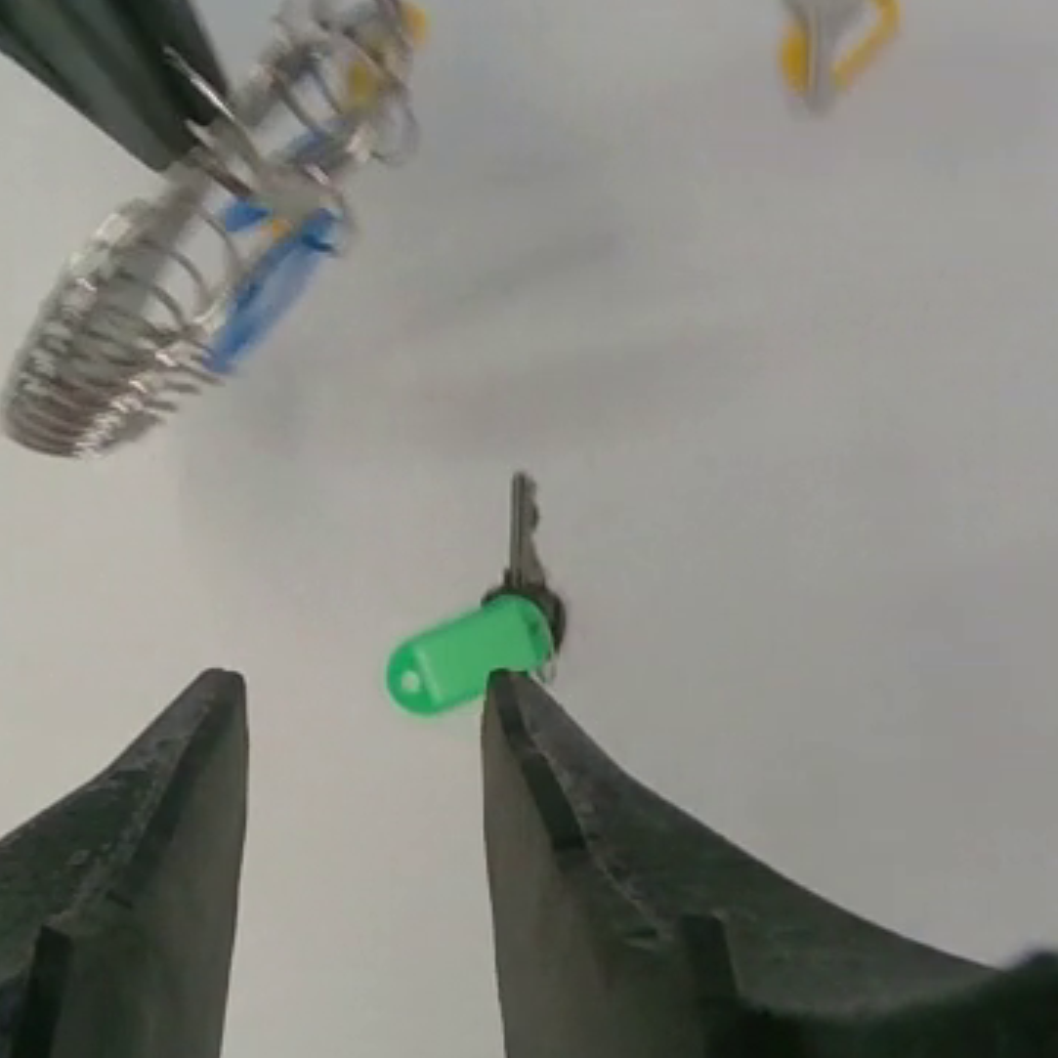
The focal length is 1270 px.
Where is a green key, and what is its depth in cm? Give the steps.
Position in the image: (490, 637)
Endpoints: (388, 691), (546, 619)
Apparent size = √((546 - 388)² + (691 - 619)²) = 174 px
True size ≈ 4.8 cm
Distance from the camera = focal length × true size / apparent size = 1270 × 4.8 / 174 = 35.0 cm
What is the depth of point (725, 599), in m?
0.372
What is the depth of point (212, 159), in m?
0.170
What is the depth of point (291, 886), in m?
0.334
